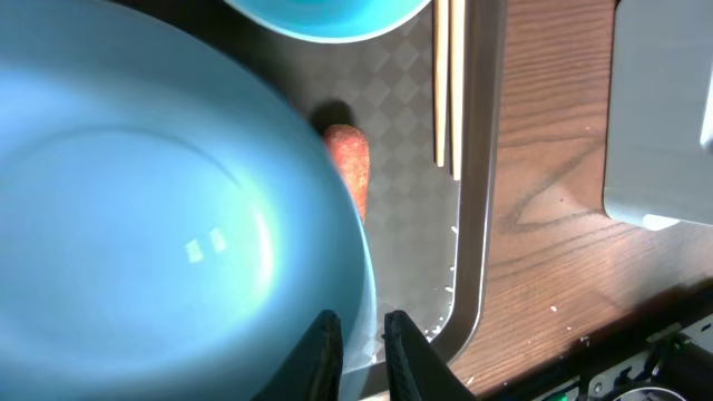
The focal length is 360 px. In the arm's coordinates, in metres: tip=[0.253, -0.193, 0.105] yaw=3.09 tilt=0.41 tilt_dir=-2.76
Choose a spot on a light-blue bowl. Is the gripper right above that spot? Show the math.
Light-blue bowl: pixel (325, 21)
Going straight down, the gripper lands at: (292, 227)
Offset right in the picture ≈ 0.017 m
Offset up in the picture ≈ 0.089 m
Picture right, in the arm's axes = (cos(yaw), sin(yaw)) = (cos(3.09), sin(3.09)) = (-0.999, 0.052)
Picture up, in the arm's axes = (-sin(yaw), cos(yaw)) = (-0.052, -0.999)
Move = offset right × picture right + offset up × picture up = 0.017 × (-0.999, 0.052) + 0.089 × (-0.052, -0.999) = (-0.022, -0.088) m
New position = tip + move = (0.253, -0.193) + (-0.022, -0.088) = (0.231, -0.281) m
Length of the move = √((-0.022)² + (-0.088)²) = 0.091 m
Lined up (within 0.02 m)? 0.091 ≥ 0.02, so no
